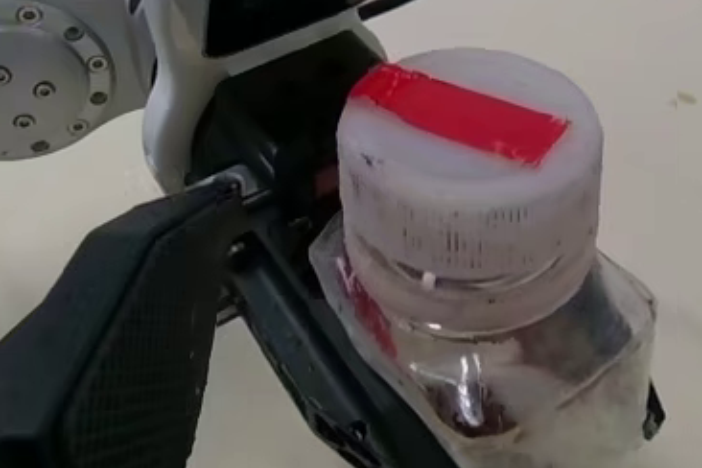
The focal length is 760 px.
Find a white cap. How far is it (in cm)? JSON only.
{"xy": [451, 221], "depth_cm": 11.2}
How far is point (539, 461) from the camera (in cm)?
13.4
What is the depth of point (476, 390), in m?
0.124
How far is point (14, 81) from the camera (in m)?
0.216
